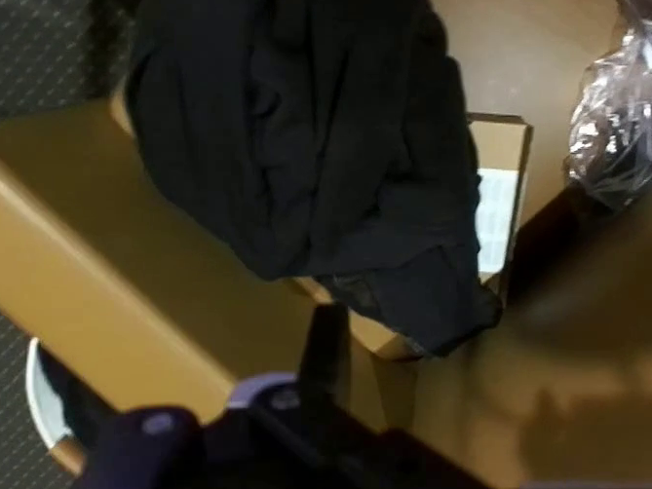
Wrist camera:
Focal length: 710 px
> depth of the cloth at pixel [303, 116]
[centimetres]
66.7 cm
> depth of the spot at pixel [75, 268]
[centimetres]
66.1 cm
> depth of the small carton at pixel [500, 143]
[centimetres]
76.0 cm
> depth of the spot at pixel [582, 31]
[centimetres]
74.1 cm
> depth of the spot at pixel [464, 34]
[centimetres]
75.8 cm
> depth of the spot at pixel [351, 208]
[centimetres]
70.8 cm
> Depth reading at the spot at pixel [202, 310], in centimetres?
71.4 cm
> How far away does the spot at pixel [32, 60] sit from the point where this was shot, in centimetres?
136.0 cm
